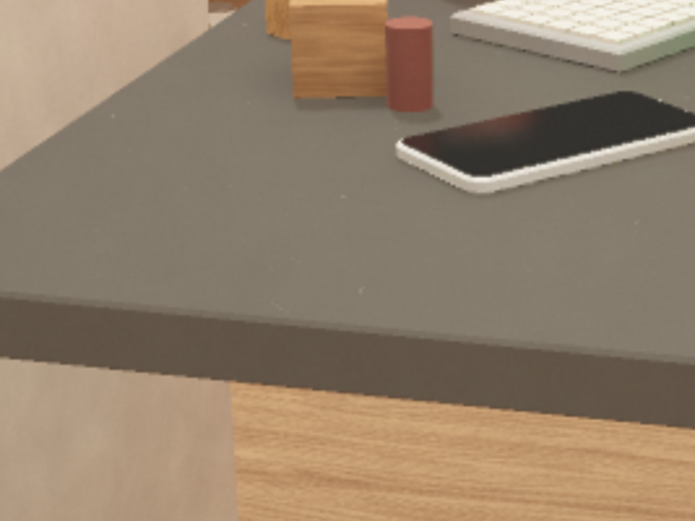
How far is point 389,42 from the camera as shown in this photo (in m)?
0.915

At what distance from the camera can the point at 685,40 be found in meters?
1.019

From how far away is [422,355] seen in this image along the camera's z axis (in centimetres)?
66.8

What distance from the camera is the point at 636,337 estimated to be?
2.149 ft

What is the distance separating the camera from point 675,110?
35.01 inches
